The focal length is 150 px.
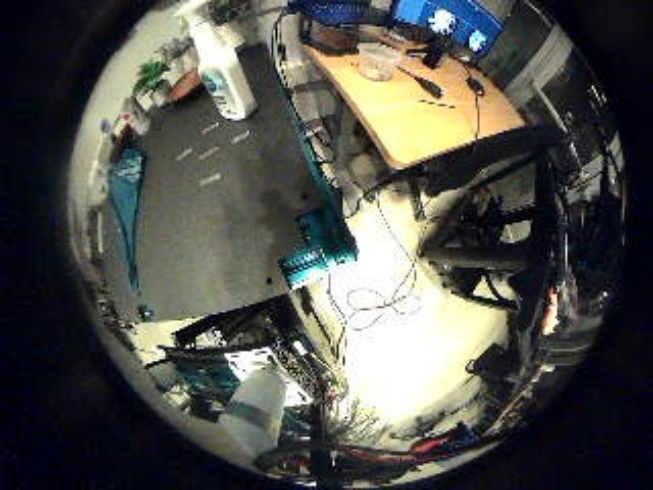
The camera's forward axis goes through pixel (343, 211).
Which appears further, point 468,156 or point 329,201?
point 468,156

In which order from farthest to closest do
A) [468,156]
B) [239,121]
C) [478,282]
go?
[478,282]
[468,156]
[239,121]

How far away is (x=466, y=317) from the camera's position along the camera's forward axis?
0.937m

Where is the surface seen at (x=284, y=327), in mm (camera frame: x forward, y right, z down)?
(537, -285, 544)

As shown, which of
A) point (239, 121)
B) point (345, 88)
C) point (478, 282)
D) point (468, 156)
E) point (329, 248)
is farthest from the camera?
point (478, 282)

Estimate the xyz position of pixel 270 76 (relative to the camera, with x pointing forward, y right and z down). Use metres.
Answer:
(0.288, -0.202, -0.337)

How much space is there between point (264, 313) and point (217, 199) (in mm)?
576

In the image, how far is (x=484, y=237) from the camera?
2.845 ft

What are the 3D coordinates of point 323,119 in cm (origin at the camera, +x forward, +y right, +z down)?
(110.2, -19.6, -68.8)

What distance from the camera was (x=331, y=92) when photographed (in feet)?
2.918

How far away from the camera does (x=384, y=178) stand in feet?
3.726

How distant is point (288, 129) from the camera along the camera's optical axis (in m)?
0.248

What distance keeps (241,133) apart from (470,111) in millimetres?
666

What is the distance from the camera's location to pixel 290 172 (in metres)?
0.227

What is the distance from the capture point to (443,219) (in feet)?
3.640

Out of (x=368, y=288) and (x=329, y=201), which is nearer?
(x=329, y=201)

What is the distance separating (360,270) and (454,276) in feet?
1.970

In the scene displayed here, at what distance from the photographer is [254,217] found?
0.668 feet

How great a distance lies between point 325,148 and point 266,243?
43.02 inches

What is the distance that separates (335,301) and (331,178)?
85.4 centimetres

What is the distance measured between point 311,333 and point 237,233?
0.675 m

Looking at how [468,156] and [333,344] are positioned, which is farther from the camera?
[333,344]

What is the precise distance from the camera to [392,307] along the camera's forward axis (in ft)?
2.994
